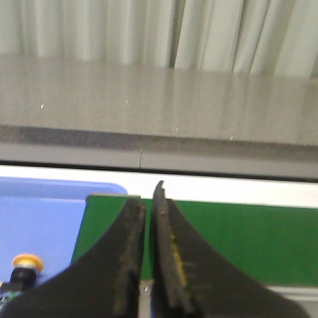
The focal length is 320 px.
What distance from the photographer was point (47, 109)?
70.1 centimetres

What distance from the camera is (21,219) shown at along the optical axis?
51.8cm

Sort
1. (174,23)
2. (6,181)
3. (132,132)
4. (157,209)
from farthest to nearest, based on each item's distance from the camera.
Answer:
(174,23)
(132,132)
(6,181)
(157,209)

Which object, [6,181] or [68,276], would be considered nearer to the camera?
[68,276]

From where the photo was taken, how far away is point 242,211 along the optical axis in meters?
0.48

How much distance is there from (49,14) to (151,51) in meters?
0.36

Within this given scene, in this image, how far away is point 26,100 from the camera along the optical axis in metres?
0.74

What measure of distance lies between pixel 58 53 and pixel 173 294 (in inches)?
47.62

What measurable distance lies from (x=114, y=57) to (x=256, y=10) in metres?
0.51

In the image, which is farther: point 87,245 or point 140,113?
point 140,113

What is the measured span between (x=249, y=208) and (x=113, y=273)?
1.457ft

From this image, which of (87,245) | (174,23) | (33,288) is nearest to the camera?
(33,288)

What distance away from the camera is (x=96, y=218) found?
0.44 metres

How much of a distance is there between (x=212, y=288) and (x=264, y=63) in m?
1.23

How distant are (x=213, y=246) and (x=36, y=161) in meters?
0.41

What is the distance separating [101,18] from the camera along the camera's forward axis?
108.6 centimetres

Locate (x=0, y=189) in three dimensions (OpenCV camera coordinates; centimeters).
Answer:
(-27.1, 5.1, 55.6)

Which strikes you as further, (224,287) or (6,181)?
(6,181)

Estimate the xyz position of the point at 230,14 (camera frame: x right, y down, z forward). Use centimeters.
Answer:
(23.7, -48.3, 107.5)

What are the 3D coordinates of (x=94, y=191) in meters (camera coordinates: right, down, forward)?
(-0.112, 0.055, 0.563)

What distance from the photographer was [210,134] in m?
0.66

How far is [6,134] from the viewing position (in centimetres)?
62.0

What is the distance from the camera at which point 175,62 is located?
1155mm
